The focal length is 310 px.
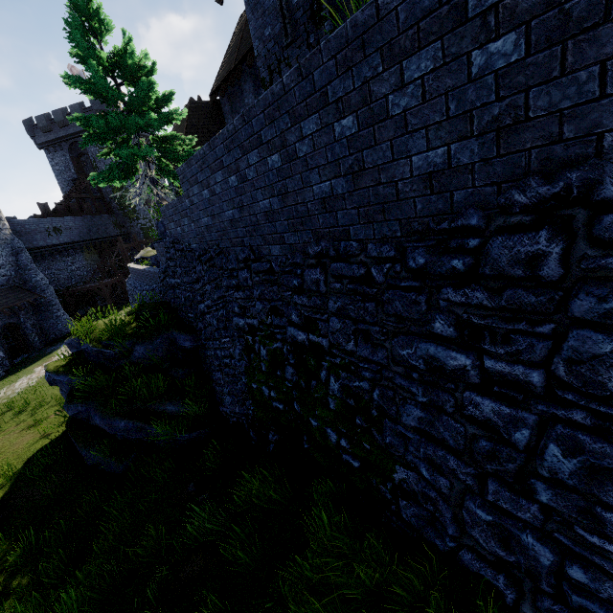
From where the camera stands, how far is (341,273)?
399 cm

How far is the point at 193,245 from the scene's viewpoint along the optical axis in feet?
28.9

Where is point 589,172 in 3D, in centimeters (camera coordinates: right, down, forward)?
(179, -84, 194)

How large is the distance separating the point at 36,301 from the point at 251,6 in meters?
27.2

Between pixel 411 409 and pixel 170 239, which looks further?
pixel 170 239

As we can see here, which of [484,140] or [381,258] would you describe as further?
[381,258]

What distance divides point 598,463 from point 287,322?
4.21 m

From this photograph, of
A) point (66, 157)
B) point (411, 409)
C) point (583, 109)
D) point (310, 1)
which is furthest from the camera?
point (66, 157)

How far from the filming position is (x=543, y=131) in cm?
207

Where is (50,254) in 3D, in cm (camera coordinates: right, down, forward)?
(-2533, -516, 3030)

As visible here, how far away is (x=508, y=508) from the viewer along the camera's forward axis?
2697 millimetres

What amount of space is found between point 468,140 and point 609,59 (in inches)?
32.3

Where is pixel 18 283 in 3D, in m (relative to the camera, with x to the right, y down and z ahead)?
(-22.93, -1.79, 24.42)

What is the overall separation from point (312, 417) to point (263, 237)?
3.24m

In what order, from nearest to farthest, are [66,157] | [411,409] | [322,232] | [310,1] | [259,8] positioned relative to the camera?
[411,409] < [322,232] < [310,1] < [259,8] < [66,157]

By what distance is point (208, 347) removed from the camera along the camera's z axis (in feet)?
30.3

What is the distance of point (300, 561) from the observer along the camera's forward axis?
13.1ft

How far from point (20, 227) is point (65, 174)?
18252 millimetres

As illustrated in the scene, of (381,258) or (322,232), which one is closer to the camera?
(381,258)

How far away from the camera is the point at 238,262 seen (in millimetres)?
6613

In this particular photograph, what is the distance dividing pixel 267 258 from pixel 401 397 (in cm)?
335

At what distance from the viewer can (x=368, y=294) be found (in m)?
3.72

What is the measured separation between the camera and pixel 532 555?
2549 millimetres
